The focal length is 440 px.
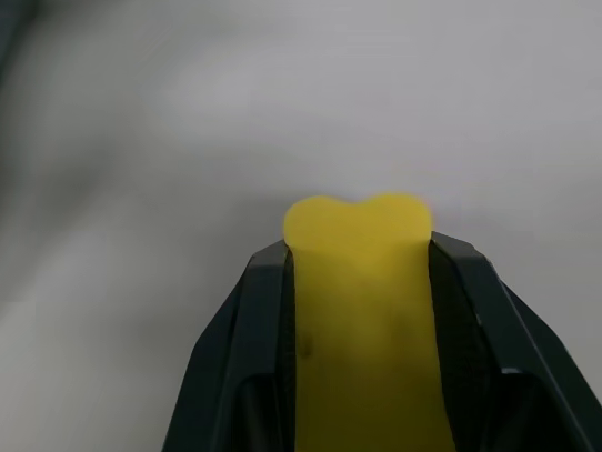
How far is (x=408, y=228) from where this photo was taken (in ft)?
0.306

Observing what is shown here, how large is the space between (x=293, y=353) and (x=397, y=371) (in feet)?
0.066

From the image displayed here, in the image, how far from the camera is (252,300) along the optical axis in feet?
0.233

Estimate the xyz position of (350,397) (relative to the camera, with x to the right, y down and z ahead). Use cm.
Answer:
(0.9, 3.1, 8.1)

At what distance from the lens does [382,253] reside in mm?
91

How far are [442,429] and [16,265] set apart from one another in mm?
120

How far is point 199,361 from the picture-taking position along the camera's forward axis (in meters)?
0.065

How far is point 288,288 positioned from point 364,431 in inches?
1.14

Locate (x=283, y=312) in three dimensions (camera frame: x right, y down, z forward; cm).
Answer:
(-0.3, 1.4, 7.1)

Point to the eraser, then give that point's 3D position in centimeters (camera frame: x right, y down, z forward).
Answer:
(358,312), at (1.1, 1.7, 8.7)

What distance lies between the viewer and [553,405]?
5.8 centimetres

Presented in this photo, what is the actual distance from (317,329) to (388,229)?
0.026 m

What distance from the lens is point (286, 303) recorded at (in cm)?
7.5

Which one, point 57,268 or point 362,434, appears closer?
point 362,434

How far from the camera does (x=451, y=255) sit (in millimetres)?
79

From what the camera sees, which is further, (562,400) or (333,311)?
(333,311)

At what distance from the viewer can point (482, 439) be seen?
0.065 meters

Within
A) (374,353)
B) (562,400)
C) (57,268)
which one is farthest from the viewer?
(57,268)
